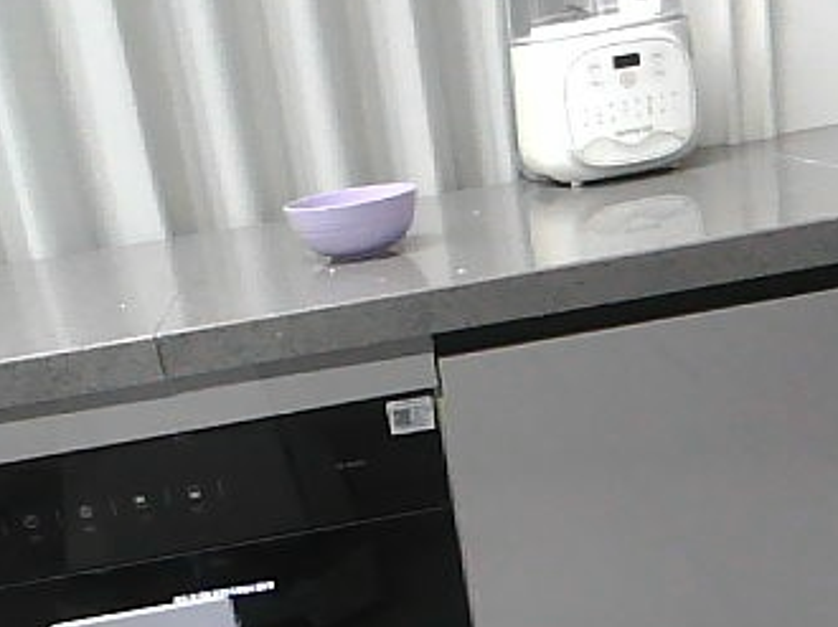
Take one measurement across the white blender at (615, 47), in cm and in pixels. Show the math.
Real size ≈ 20.7 cm
Edge pixels: (511, 58), (688, 40)
Size in the image = sqrt((688 - 511)^2 + (58 - 40)^2) = 178 px
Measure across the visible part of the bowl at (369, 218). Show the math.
Real size ≈ 11.3 cm
Edge pixels: (296, 231), (411, 212)
Size in the image = sqrt((411 - 296)^2 + (231 - 212)^2) = 117 px
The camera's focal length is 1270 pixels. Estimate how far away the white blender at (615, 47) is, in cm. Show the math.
Distance from the camera = focal length * real size / size in the image = 1270 * 20.7 / 178 = 147.7 cm
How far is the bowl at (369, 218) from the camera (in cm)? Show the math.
Distance from the camera = focal length * real size / size in the image = 1270 * 11.3 / 117 = 122.7 cm
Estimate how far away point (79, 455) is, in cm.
109.9
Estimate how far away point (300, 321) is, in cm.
106.0
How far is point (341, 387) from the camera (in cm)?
110.0
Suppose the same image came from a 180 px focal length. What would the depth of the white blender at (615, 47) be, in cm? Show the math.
Distance from the camera = focal length * real size / size in the image = 180 * 20.7 / 178 = 20.9 cm
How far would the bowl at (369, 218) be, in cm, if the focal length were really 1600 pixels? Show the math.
Distance from the camera = focal length * real size / size in the image = 1600 * 11.3 / 117 = 154.5 cm
